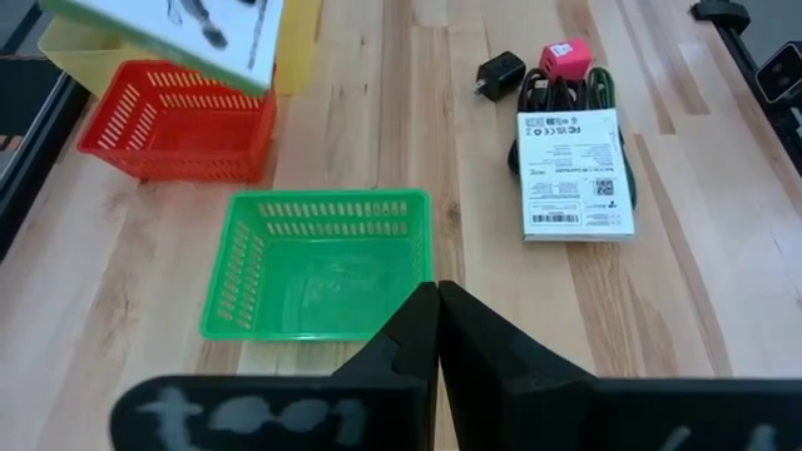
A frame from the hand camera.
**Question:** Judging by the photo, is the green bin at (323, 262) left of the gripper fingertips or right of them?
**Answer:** left

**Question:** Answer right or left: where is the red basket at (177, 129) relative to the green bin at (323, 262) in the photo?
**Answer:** left

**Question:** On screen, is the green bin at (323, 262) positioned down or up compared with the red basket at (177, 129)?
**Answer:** down

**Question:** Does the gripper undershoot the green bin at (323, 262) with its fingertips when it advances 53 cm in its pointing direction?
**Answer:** nope

